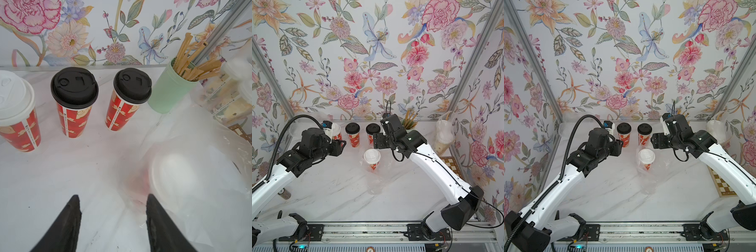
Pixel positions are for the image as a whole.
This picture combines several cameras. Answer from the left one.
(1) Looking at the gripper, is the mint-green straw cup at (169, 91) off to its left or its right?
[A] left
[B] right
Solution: [B] right
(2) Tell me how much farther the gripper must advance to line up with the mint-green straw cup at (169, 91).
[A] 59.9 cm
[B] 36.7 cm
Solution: [B] 36.7 cm
